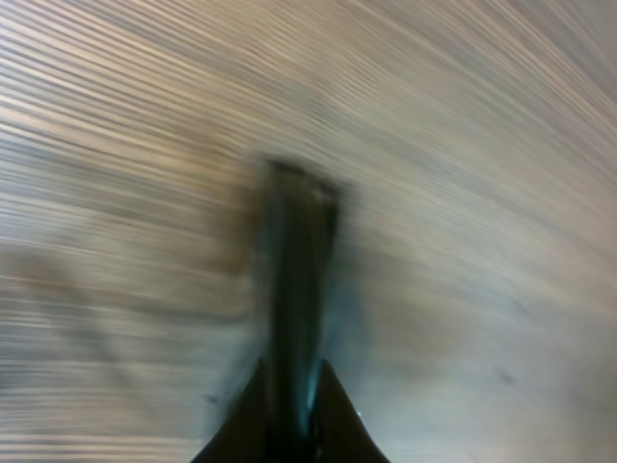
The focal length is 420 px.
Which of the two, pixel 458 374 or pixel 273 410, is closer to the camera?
pixel 273 410

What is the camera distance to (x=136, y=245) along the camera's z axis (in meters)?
0.173

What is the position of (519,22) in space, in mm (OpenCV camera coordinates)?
(121, -120, 240)

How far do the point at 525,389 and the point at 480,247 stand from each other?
0.551 ft

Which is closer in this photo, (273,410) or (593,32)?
(273,410)

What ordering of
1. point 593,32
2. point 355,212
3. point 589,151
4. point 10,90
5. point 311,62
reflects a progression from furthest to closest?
1. point 589,151
2. point 593,32
3. point 355,212
4. point 311,62
5. point 10,90

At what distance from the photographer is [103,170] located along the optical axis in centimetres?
15.9

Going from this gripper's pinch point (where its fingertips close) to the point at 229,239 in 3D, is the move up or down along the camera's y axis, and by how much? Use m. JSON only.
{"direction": "up", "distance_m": 0.030}

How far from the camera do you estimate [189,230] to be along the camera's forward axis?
182 mm

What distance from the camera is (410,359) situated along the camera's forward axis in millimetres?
278

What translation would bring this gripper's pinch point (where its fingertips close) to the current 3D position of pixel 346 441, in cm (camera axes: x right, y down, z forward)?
(0.9, -0.4, -3.5)

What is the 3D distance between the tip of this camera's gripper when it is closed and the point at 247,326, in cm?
11.9

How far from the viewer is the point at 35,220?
0.500ft

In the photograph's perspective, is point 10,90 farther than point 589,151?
No

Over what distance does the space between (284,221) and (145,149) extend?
6.9cm

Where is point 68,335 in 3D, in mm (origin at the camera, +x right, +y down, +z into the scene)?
(-100, 43, 170)

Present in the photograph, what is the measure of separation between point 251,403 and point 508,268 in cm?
27.6

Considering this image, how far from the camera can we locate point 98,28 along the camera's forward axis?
0.145 metres

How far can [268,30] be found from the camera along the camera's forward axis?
6.85 inches

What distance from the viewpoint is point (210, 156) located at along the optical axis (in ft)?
0.582

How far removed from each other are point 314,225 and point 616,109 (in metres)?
0.261

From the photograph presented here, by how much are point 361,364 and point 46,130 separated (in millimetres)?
206

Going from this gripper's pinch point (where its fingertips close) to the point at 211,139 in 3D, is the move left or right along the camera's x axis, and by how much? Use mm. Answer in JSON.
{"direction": "left", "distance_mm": 38}

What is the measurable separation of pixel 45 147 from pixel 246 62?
84 mm

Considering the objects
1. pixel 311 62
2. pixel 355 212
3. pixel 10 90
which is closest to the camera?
pixel 10 90

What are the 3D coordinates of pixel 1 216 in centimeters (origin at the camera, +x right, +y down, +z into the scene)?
(-11.1, -0.5, 14.7)

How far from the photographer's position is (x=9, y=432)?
0.555 ft
